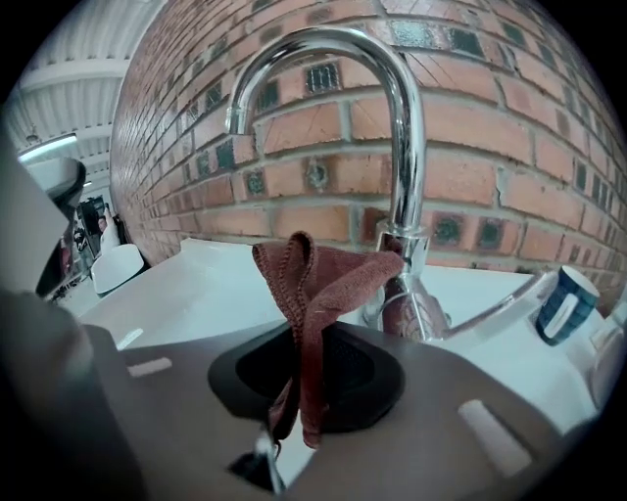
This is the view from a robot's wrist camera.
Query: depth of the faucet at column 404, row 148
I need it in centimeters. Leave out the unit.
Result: 7.3
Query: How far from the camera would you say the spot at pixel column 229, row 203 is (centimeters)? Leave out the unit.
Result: 24.7
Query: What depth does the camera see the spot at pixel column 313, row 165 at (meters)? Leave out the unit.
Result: 0.169
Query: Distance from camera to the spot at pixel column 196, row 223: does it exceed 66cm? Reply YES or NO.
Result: NO.
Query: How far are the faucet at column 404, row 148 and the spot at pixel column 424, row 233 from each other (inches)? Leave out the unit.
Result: 2.4
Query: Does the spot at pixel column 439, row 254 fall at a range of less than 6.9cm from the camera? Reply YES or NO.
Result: NO.
